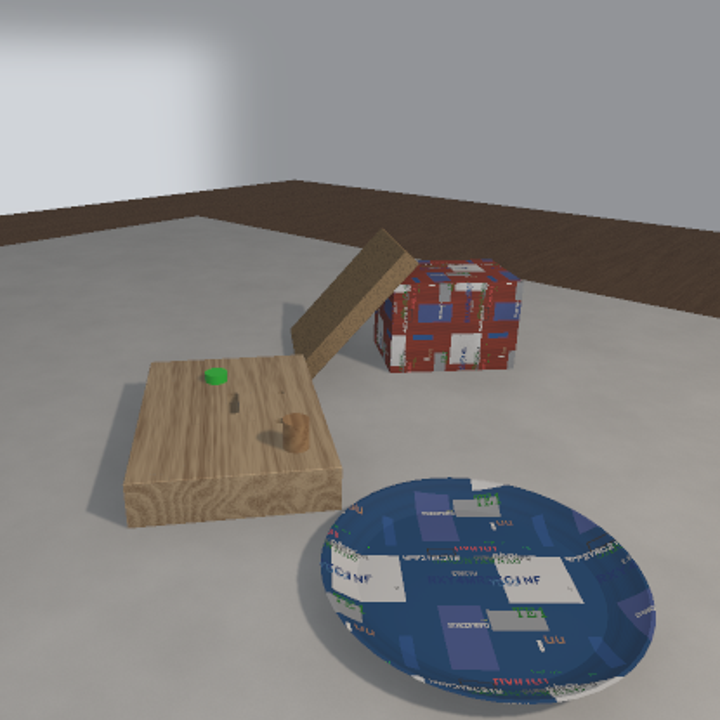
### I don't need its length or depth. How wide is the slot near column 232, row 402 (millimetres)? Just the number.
8

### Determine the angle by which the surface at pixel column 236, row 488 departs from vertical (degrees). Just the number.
0

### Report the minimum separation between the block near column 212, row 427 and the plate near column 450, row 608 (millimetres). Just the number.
12

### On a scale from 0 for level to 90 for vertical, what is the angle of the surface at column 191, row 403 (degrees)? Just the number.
0

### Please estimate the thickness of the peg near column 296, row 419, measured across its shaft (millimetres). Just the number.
15

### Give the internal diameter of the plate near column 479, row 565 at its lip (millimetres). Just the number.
139

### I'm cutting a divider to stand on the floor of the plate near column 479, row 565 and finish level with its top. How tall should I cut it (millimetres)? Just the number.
9

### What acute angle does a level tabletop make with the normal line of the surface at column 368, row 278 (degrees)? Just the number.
41

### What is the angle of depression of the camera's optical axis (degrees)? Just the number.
22

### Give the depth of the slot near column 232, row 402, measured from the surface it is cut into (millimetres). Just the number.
7

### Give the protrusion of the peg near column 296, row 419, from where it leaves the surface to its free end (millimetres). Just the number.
17

